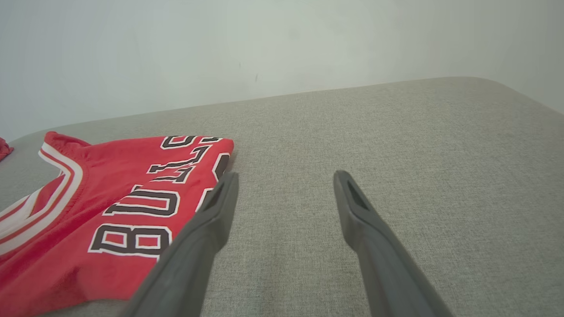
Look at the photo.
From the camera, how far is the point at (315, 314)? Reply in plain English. Roughly 13.8 cm.
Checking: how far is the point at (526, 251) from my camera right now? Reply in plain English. The depth is 14.0 cm.
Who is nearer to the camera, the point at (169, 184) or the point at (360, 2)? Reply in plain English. The nearer one is the point at (169, 184).
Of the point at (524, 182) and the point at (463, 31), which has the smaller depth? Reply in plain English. That's the point at (524, 182).
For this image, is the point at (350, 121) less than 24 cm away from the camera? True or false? false
